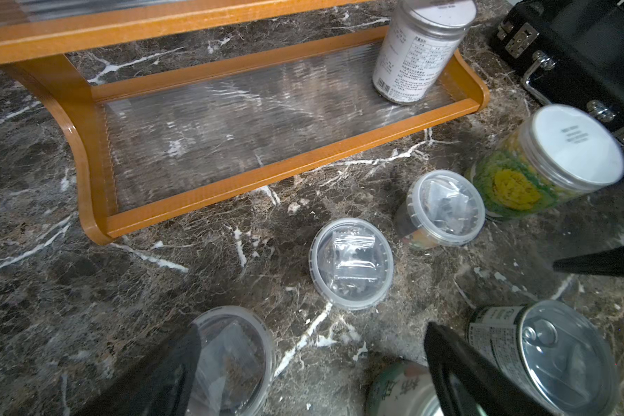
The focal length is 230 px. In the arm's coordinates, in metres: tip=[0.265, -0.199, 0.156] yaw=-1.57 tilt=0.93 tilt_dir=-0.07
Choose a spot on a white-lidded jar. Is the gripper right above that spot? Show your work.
White-lidded jar: at (550, 160)
Spot straight below the gripper: (298, 330)
Offset right in the picture ~ 0.214 m
Offset up in the picture ~ 0.125 m
Picture right, in the arm's axes = (cos(yaw), sin(yaw)) = (cos(-1.57), sin(-1.57)) = (0.001, -1.000)
Picture up, in the arm's axes = (-sin(yaw), cos(yaw)) = (1.000, 0.001)
Move = offset right * picture right + offset up * picture up = 0.214 * (0.001, -1.000) + 0.125 * (1.000, 0.001) = (0.125, -0.214) m
Goal = tip + move = (0.265, -0.199) + (0.125, -0.214) = (0.390, -0.413) m
Distance to move = sqrt(0.125**2 + (-0.214)**2) = 0.248 m
Lined up (within 0.02 m)? 0.248 >= 0.02, so no
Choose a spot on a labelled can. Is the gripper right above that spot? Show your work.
Labelled can: at (401, 393)
Spot straight below the gripper: (298, 330)
Offset right in the picture ~ 0.072 m
Offset up in the picture ~ -0.038 m
Picture right, in the arm's axes = (cos(yaw), sin(yaw)) = (cos(-1.57), sin(-1.57)) = (0.001, -1.000)
Picture up, in the arm's axes = (-sin(yaw), cos(yaw)) = (1.000, 0.001)
Move = offset right * picture right + offset up * picture up = 0.072 * (0.001, -1.000) + (-0.038) * (1.000, 0.001) = (-0.038, -0.072) m
Goal = tip + move = (0.265, -0.199) + (-0.038, -0.072) = (0.227, -0.271) m
Distance to move = sqrt((-0.038)**2 + (-0.072)**2) = 0.081 m
Lined up (within 0.02 m)? 0.081 >= 0.02, so no
